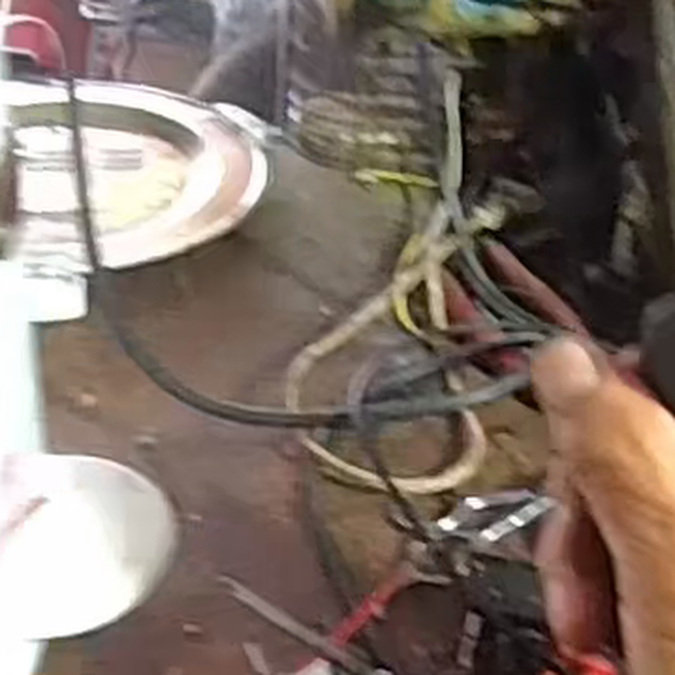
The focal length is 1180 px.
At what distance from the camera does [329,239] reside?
570 mm

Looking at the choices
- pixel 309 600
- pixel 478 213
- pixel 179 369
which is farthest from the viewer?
pixel 478 213

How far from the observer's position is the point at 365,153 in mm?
614

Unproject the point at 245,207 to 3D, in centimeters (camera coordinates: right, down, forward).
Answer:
(-4.3, -6.2, 56.2)

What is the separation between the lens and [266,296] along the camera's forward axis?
1.746 feet

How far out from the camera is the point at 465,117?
0.618 m

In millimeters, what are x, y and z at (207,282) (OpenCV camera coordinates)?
(-58, -24, 531)

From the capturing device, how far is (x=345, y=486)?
43.4cm

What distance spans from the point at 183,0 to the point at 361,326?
1.458 meters

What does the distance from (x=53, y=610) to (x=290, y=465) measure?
126 mm

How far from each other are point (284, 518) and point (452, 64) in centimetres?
27.4

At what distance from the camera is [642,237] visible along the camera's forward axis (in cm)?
52.4

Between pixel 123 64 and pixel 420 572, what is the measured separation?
163.2cm

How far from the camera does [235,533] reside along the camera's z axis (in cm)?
41.9

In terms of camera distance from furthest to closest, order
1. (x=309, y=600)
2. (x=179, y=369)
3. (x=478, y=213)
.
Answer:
(x=478, y=213)
(x=179, y=369)
(x=309, y=600)

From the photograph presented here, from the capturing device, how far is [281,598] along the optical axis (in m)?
0.397

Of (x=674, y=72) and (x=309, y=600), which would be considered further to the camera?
(x=674, y=72)

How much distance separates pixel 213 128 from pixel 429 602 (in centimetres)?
32.6

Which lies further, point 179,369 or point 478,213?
point 478,213

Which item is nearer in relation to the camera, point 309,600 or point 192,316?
point 309,600

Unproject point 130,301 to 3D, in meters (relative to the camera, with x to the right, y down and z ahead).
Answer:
(-0.088, -0.015, 0.507)

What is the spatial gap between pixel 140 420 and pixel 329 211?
17.4cm

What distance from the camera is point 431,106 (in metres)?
0.604
